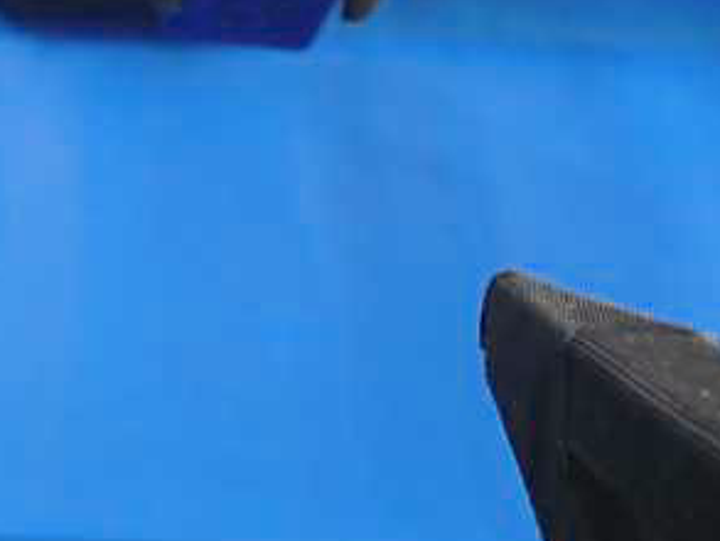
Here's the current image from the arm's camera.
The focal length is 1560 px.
[request] From the camera's point of view, is the point at (244, 116) or the point at (119, 308) farther away?
[reply] point at (244, 116)
[request] Hey, which is nearer the camera, the point at (345, 138) or the point at (109, 520)?
[reply] point at (109, 520)
[request] Give me the direct distance from the point at (13, 446) to the point at (618, 188). In inches, please. Digits only.
[reply] 10.9
[request] Need depth of the point at (13, 446) from the camera. In inches, please. Digits only.
[reply] 19.8
[request] How far back from the lens is the point at (618, 188)? In inches, please. Digits only.
[reply] 25.5
[request] Would the point at (246, 87) be more than 62 inches from the camera in this shot?
[reply] no
